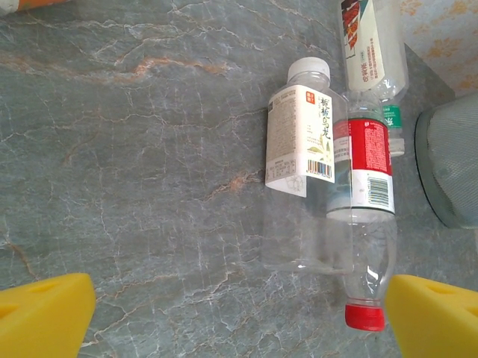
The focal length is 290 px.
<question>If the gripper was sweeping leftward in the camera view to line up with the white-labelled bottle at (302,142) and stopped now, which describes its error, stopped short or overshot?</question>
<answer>Overshot.</answer>
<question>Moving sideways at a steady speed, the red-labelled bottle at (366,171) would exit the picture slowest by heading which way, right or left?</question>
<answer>Left.</answer>
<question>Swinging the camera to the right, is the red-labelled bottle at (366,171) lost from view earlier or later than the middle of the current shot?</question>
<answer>Later.</answer>
